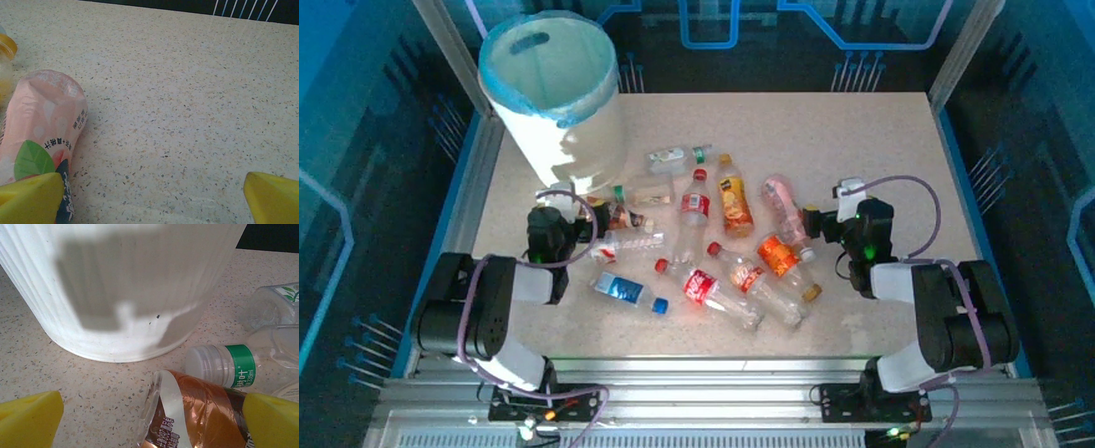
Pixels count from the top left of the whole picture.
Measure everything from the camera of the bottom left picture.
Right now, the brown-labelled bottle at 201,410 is 3 centimeters from the gripper tips.
